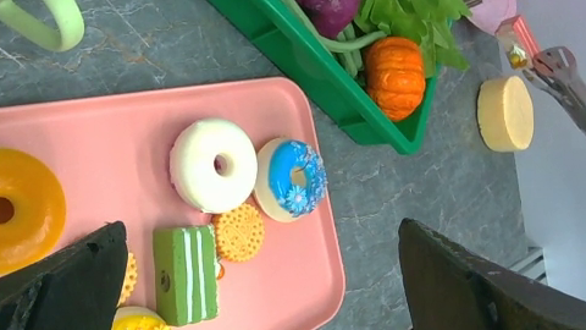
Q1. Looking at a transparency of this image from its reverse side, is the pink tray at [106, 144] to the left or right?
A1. right

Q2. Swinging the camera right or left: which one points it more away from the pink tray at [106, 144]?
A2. right

